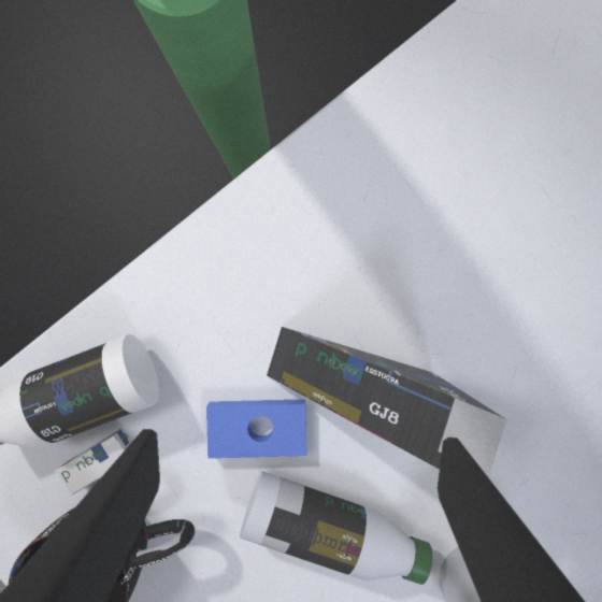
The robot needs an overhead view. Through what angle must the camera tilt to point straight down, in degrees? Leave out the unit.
3

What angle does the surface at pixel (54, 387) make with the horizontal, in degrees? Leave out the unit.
25

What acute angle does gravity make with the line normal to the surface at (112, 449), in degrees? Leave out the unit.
0

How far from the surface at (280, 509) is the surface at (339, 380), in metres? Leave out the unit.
0.10

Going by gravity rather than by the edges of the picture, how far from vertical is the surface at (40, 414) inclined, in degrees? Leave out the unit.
85

